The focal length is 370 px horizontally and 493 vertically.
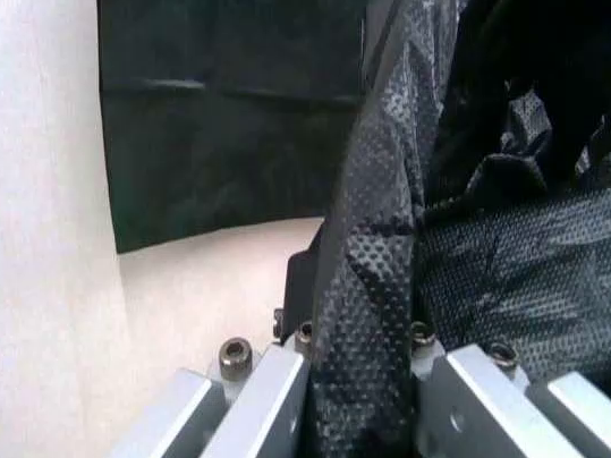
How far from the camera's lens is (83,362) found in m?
0.41

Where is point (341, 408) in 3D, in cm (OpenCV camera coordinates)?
(0.9, 3.2, 8.7)

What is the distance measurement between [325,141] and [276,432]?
0.40m

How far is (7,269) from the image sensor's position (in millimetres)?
347

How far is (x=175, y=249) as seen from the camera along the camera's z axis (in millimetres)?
422

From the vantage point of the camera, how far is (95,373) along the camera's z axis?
1.371ft

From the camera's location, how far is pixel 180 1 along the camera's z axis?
32.7cm

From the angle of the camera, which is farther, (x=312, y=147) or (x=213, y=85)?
(x=312, y=147)

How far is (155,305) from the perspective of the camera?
431mm

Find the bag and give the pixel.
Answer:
(516, 253)

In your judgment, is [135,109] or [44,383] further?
[44,383]

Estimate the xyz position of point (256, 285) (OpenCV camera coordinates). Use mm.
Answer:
(-65, 56, 491)

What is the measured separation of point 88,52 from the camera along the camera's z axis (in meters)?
0.33

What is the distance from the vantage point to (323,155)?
18.03 inches

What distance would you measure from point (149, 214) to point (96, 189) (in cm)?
5.4

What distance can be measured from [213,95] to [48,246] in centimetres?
19.6

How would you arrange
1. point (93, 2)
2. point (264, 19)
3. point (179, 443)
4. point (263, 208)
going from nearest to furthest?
point (179, 443)
point (93, 2)
point (264, 19)
point (263, 208)

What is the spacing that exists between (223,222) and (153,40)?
157mm
